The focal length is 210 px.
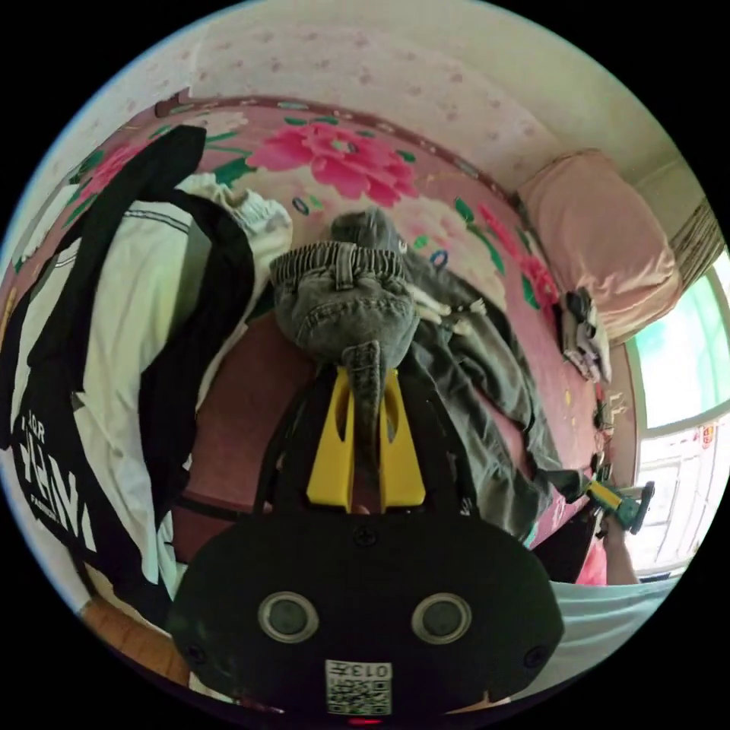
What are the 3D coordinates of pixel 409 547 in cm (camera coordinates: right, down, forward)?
(1.1, 4.6, 4.3)

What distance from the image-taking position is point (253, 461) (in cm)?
21.1

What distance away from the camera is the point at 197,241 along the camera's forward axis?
0.170 meters

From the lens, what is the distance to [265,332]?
9.99 inches

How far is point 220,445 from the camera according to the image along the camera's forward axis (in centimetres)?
20.0

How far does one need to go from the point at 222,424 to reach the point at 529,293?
92.9cm

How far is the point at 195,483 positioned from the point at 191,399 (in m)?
0.099

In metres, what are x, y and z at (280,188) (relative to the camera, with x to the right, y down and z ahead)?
(-0.184, -0.381, 0.325)

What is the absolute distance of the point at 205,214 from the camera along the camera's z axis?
7.29 inches

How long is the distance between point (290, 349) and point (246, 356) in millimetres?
57

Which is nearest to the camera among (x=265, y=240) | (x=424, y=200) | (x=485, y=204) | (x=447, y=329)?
(x=265, y=240)

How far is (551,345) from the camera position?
0.602m

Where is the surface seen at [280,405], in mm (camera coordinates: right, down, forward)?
(-104, 42, 240)

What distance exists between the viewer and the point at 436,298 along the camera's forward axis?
0.376 metres

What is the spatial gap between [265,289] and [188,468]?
0.807 ft

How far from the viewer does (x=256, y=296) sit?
253 millimetres

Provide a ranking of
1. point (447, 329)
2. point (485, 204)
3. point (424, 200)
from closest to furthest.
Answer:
point (447, 329)
point (424, 200)
point (485, 204)

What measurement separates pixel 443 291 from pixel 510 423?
0.318 meters

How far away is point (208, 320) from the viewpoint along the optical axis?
0.198 meters

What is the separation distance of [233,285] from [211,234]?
3.03 inches

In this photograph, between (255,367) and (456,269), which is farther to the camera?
(456,269)

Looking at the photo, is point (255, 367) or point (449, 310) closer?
point (255, 367)
